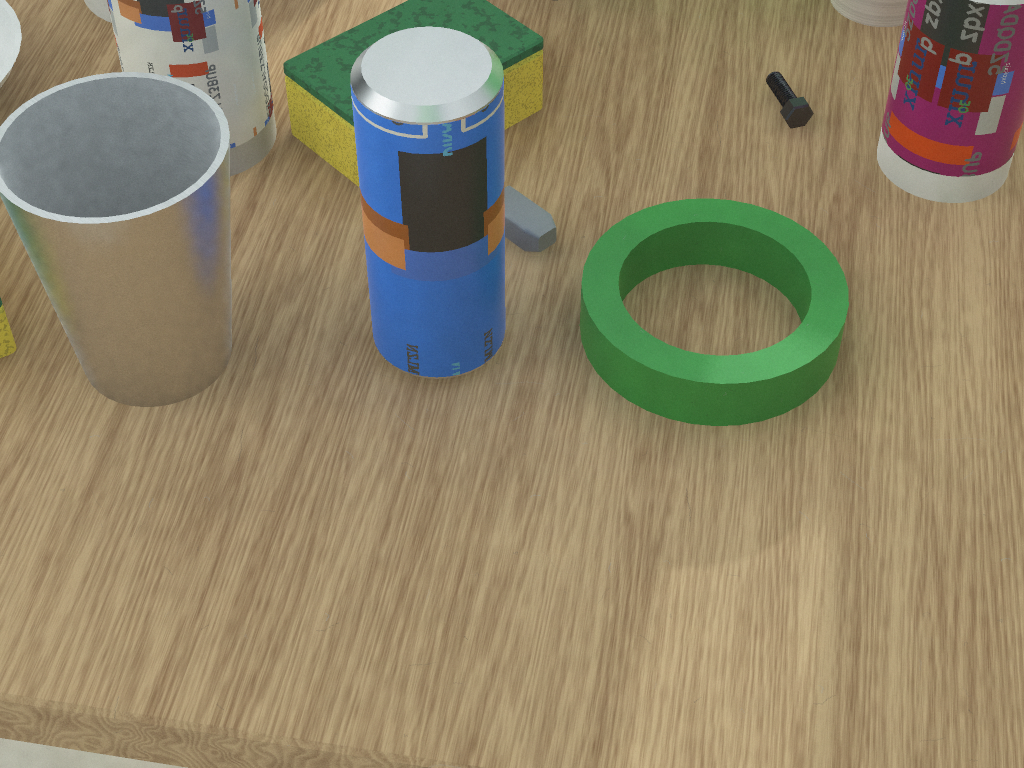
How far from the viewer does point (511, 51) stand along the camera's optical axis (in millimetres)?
723

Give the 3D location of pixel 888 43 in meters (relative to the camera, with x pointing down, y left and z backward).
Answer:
(-0.166, -0.183, -0.795)

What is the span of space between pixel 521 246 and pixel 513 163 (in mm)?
58

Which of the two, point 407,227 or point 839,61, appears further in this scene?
point 839,61

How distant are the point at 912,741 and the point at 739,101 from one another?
339 mm

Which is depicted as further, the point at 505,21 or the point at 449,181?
the point at 505,21

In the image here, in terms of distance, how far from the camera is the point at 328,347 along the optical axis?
0.656 metres

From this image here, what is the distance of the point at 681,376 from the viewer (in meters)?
0.613

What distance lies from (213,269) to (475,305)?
9.8cm

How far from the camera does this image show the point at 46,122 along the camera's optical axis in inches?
23.61

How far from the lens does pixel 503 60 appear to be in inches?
28.31

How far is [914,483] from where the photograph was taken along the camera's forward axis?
0.609 metres

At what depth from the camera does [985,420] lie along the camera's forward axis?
63.0 cm

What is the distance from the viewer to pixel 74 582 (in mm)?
578

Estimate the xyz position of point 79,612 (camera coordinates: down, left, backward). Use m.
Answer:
(0.080, 0.151, -0.570)

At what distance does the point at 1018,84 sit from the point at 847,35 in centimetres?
14.2

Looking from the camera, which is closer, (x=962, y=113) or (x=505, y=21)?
(x=962, y=113)
